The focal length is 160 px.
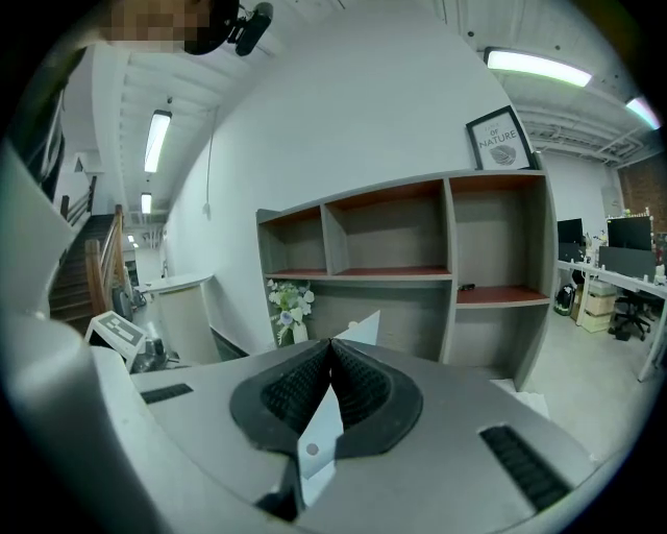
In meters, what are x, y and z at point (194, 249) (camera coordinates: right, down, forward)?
(-1.609, -0.158, 1.462)

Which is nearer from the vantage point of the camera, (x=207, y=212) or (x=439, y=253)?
(x=439, y=253)

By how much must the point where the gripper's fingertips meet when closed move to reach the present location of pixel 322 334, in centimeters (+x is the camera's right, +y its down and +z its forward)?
(-4.1, 25.5, 53.9)

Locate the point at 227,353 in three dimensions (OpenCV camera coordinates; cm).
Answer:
(-108.8, 92.2, 130.6)

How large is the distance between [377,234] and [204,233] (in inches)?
61.09

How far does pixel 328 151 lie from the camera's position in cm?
52.6

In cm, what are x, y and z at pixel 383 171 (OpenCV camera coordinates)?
(15.7, -29.1, 44.4)

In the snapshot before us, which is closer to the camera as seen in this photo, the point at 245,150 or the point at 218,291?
the point at 245,150

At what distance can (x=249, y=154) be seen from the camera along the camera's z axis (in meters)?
0.774

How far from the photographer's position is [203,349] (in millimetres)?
834

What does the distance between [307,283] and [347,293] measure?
14.9 centimetres

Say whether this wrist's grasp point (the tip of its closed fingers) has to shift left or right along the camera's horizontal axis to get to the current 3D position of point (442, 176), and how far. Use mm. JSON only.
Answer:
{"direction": "right", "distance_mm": 238}

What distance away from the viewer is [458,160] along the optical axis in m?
0.331

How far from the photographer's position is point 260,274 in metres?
0.829

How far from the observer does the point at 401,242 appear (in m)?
0.450

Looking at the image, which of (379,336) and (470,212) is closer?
(470,212)

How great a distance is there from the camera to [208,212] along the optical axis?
1.132 m

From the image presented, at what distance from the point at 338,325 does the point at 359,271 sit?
272 mm

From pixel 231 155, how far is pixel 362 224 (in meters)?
1.119

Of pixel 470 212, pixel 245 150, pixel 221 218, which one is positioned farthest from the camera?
pixel 221 218

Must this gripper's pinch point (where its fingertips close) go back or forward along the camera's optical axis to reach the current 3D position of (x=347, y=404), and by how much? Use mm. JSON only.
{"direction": "back", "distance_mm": 28}

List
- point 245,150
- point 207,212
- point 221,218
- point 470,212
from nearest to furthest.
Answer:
point 470,212 → point 245,150 → point 221,218 → point 207,212

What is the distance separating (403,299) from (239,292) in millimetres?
1031

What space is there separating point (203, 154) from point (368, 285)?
207.4 centimetres

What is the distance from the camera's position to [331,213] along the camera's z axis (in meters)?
0.456

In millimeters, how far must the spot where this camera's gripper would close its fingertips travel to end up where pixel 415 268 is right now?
378

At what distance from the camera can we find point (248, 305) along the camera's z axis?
0.950m
